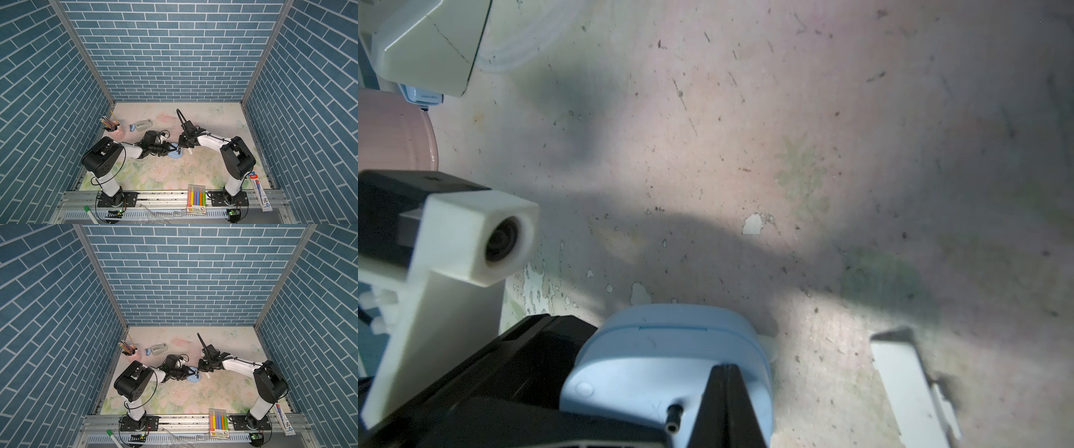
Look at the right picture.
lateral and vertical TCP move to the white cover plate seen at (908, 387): right by 7.8cm; down by 1.2cm
